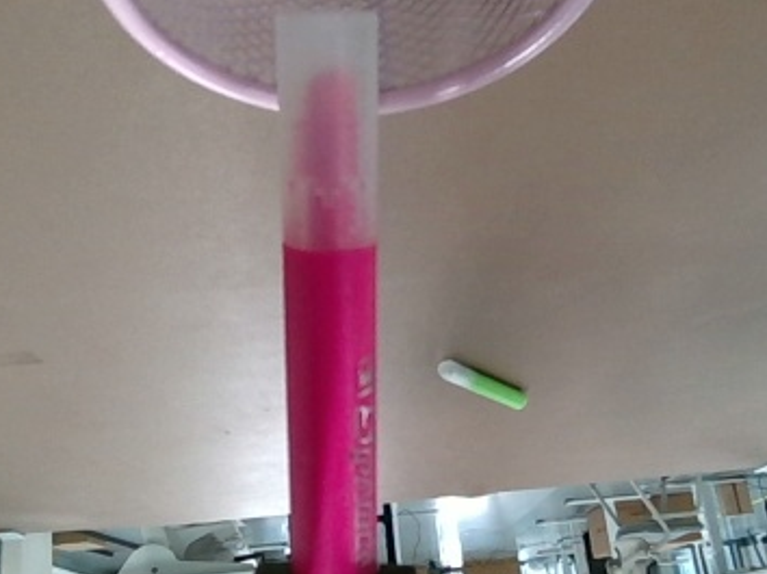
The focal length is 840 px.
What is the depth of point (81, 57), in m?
0.29
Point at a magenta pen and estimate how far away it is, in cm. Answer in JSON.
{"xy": [330, 96], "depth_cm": 11.5}
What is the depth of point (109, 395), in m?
0.63
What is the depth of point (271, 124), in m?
0.34
